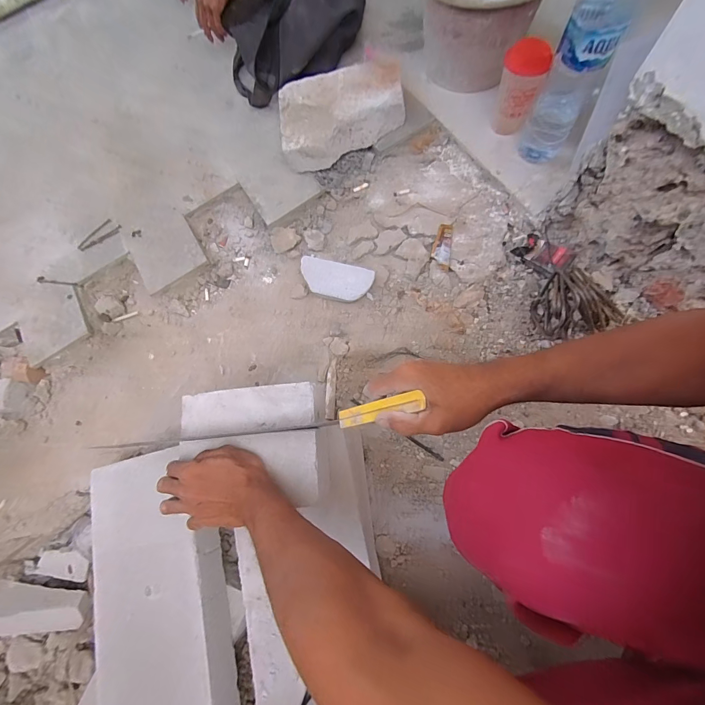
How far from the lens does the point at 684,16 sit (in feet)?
1.25

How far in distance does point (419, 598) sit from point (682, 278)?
2.131ft

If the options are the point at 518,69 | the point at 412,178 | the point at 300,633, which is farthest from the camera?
the point at 412,178

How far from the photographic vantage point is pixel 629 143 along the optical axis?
1.633 feet

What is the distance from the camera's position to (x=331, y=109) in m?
0.74

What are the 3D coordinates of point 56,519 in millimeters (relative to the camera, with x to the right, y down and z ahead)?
(-624, 353, 748)

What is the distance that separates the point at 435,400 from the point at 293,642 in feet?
0.73

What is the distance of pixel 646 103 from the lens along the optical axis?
45.3cm

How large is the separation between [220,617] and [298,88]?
1.03 meters

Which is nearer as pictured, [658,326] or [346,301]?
[658,326]

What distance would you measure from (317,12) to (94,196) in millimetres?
666

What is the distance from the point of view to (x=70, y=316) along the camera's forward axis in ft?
2.55

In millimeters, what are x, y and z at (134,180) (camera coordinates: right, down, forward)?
(-529, -417, 860)

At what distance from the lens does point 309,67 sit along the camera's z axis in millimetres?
766

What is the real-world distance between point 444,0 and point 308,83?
293 millimetres

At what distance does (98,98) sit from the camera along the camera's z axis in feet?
3.14

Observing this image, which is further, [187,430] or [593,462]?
[187,430]

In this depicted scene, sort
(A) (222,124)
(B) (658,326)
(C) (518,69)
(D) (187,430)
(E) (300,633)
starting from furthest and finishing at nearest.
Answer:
(A) (222,124) → (C) (518,69) → (D) (187,430) → (B) (658,326) → (E) (300,633)

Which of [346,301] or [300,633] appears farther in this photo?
[346,301]

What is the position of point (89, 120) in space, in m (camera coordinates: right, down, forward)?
(-0.701, -0.618, 0.943)

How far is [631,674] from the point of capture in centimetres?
31.6

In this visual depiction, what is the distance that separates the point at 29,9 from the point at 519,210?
1.58 meters

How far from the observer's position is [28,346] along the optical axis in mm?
775
